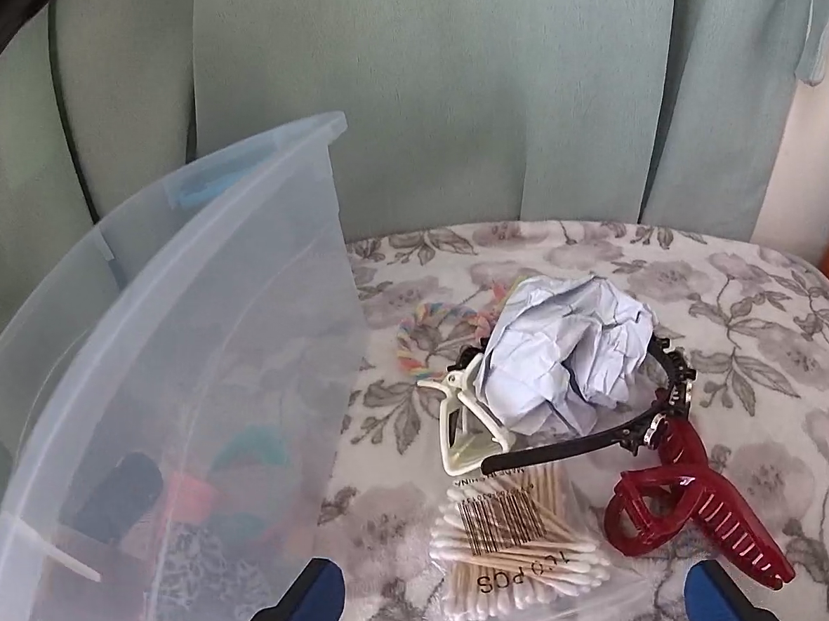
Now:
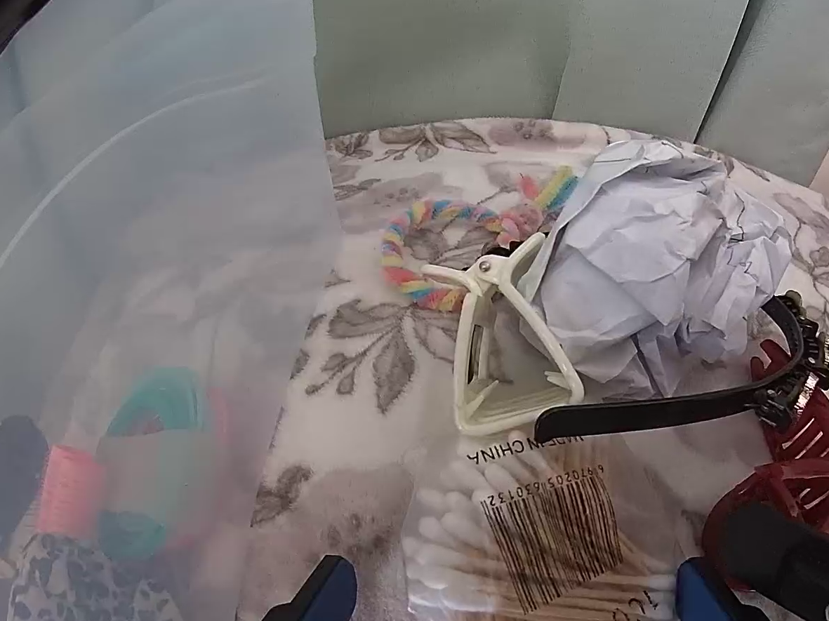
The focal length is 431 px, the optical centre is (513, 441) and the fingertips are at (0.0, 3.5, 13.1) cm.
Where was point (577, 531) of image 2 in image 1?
[513, 518]
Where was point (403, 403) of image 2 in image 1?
[414, 448]
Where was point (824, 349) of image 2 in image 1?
[683, 392]
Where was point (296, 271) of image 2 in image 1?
[336, 357]
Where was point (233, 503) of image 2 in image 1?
[304, 511]
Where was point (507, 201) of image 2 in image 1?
[484, 299]
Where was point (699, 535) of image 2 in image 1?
[601, 519]
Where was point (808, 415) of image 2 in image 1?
[675, 438]
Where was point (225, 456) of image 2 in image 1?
[296, 481]
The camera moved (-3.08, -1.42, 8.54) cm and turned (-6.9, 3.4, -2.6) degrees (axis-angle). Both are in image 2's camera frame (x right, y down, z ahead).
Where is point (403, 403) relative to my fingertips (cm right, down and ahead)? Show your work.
Same point in image 1: (414, 448)
Lens distortion: small
With the camera's turn undone = (414, 448) rotated by (6.9, -3.4, 2.6) degrees = (387, 390)
Disparity in x = 387 - 403 = -16 px
Pixels from centre = 387 - 513 = -126 px
Depth = (focal length * move right - pixels from centre * move ahead) / disparity = (431 * (-3.08) - (-126) * 8.54) / (-16) = (-1327.48 - (-1076.04)) / (-16) = -251.44 / (-16) = 15.7 cm
Right of the camera = (x - centre x) * depth / focal length = (403 - 513) * 15.7 / 431 = -4.0 cm
Down from the camera = (y - centre y) * depth / focal length = (403 - 441) * 15.7 / 431 = -1.4 cm
Offset = (right, down, depth) - fingertips = (-4.0, -1.4, 15.7) - (0.0, 3.5, 13.1) = (-4.0, -4.9, 2.6) cm
Would the fingertips close on that exact spot? no
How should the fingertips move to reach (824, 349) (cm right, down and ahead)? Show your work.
Same point in image 1: (683, 392)
Lens distortion: too large to triangulate
Estimated depth: about 11.4 cm
Right of the camera: about 10.4 cm
Down from the camera: about -3.1 cm
Offset = (right, down, depth) - fingertips = (10.4, -3.1, 11.4) - (0.0, 3.5, 13.1) = (10.4, -6.6, -1.7) cm
Would the fingertips close on that exact spot? no
